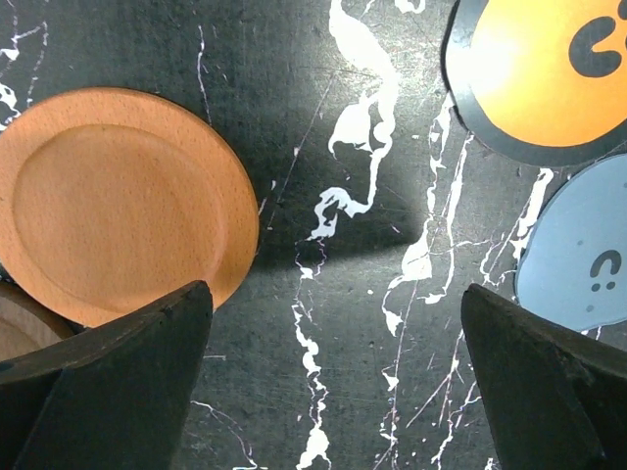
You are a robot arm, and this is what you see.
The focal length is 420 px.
Give me the range from the camera to the point at (612, 343).
0.199 metres.
Camera distance of the point at (623, 32)?
0.143 metres.
Compared with the point at (458, 195), is the point at (550, 442) closer to the camera? Answer yes or no.
Yes.
What's the depth of the point at (72, 57) in this frame?
0.136 metres.
How far back from the point at (404, 82) is the point at (608, 335) along the optical axis?
0.052 metres.
Distance between the point at (404, 82) and the point at (608, 335) please
0.162 metres.
Roughly how far is the point at (623, 32) from the point at (612, 343) in the actual scene?
0.144 metres.
